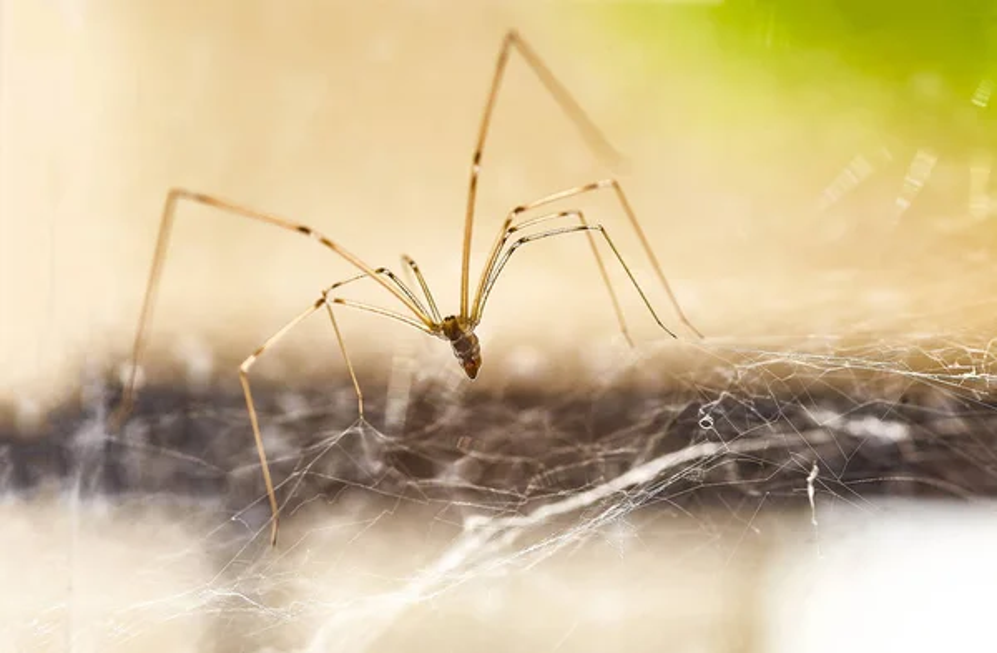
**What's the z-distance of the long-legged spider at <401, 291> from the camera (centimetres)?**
13.2 centimetres

